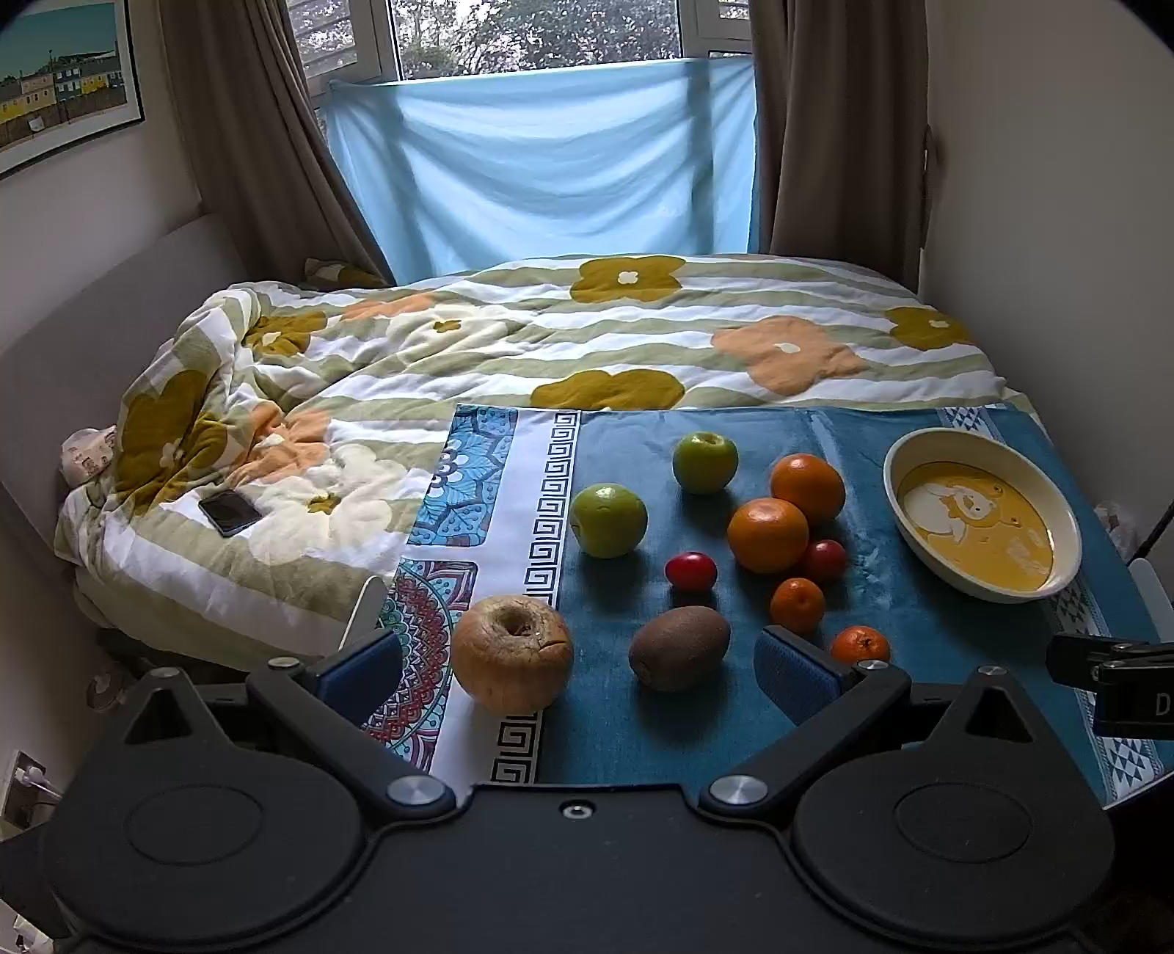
<question>Given the kiwi and the flowered duvet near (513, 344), return the one closer to the camera.</question>
<answer>kiwi</answer>
<question>Of the two, the wrinkled brown apple and the dark phone, which one is farther back?</question>
<answer>dark phone</answer>
<question>Teleop here, how wide is the wrinkled brown apple so I can set the jaws in centimetres?</question>
<answer>6.8</answer>
<question>depth of the small red tomato
[centimetres]</question>
<answer>36.2</answer>
